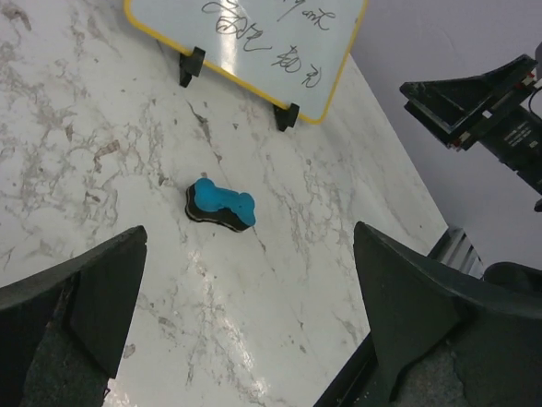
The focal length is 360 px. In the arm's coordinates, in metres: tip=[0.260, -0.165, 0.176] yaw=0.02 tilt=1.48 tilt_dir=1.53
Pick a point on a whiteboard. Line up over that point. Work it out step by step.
Whiteboard: pixel (275, 26)
Where the gripper would land: (111, 314)
Error right in the picture ≈ 0.104 m
Error up in the picture ≈ 0.352 m
Picture right, in the arm's axes = (cos(yaw), sin(yaw)) = (cos(0.02), sin(0.02)) = (1.000, 0.020)
Picture up, in the arm's axes = (-sin(yaw), cos(yaw)) = (-0.020, 1.000)
Move = error right × picture right + error up × picture up = 0.104 × (1.000, 0.020) + 0.352 × (-0.020, 1.000) = (0.097, 0.354) m
Goal = tip + move = (0.260, -0.165) + (0.097, 0.354) = (0.357, 0.189) m
Length of the move = √(0.097² + 0.354²) = 0.367 m
Lined up before the move (within 0.02 m)? 0.367 ≥ 0.02, so no
